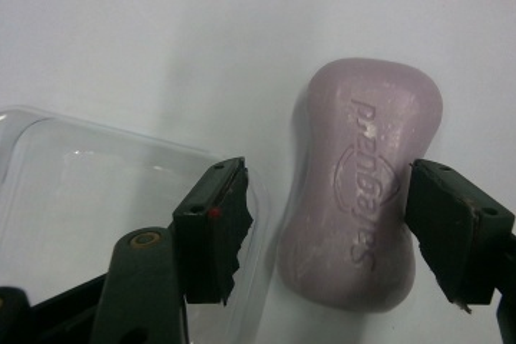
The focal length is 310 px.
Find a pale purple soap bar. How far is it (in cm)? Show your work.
Location: (344, 261)
Opposite edges: (338, 308), (380, 60)
Size in the image = √((380 − 338)² + (308 − 60)²) = 252 px
Real size ≈ 9.3 cm
Distance = focal length × real size ÷ size in the image = 310 × 9.3 ÷ 252 = 11.4 cm
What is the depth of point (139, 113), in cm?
15.0
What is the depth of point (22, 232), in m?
0.152
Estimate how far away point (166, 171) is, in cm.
14.7
